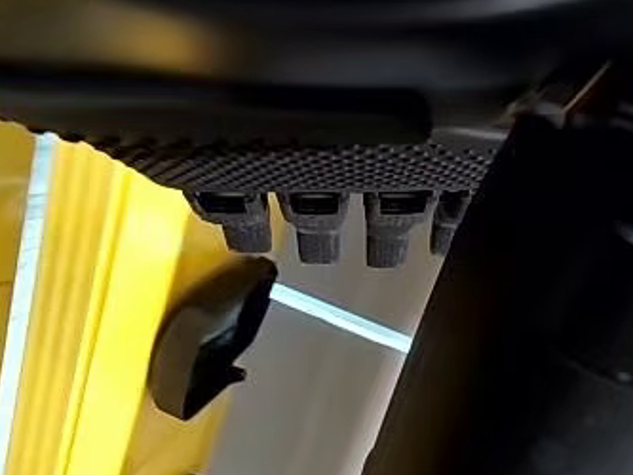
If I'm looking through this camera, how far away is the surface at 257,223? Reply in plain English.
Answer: It's 14.6 cm away.
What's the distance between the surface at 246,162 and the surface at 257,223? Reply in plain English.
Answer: roughly 5.7 cm
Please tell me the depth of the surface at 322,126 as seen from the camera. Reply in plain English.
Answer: The depth is 6.4 cm.
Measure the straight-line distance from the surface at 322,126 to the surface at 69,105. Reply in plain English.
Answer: Close to 2.7 cm.
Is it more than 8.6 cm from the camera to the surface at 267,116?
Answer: No
